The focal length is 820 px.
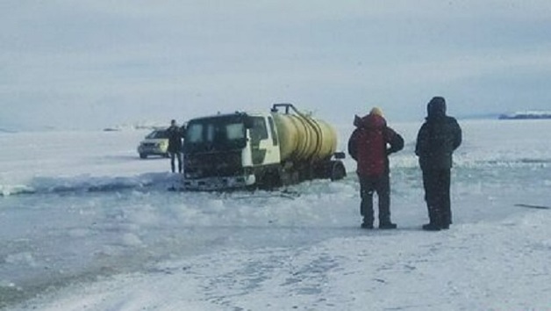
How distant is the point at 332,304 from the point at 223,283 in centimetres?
177

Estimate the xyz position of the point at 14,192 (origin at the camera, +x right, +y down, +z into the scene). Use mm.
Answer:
(-7756, 1108, 24250)

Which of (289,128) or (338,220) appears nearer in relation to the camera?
(338,220)

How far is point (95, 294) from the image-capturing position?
8211 mm

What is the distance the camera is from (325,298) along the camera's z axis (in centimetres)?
731

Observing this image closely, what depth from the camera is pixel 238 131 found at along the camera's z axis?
846 inches

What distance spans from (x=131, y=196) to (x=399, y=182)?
7475 millimetres

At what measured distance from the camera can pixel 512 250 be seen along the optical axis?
31.0 ft

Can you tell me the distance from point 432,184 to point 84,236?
5.66 meters

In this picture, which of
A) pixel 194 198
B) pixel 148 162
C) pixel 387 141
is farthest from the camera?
pixel 148 162

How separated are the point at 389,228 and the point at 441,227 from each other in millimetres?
839

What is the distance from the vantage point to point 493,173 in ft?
84.5

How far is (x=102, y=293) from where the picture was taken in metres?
8.22

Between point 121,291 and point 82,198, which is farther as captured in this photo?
point 82,198

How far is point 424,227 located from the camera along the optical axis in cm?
1213

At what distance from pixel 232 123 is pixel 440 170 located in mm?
10393

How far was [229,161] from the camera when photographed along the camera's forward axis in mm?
21281

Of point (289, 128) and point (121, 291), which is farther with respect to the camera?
point (289, 128)

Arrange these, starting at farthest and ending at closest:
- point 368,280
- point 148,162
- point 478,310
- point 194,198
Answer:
point 148,162 → point 194,198 → point 368,280 → point 478,310

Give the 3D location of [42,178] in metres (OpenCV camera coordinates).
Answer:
(-7.55, 0.75, 26.44)

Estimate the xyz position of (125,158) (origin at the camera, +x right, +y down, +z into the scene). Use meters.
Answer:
(-7.97, 0.16, 43.22)

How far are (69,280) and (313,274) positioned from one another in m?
2.85

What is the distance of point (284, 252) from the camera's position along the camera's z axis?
1052cm
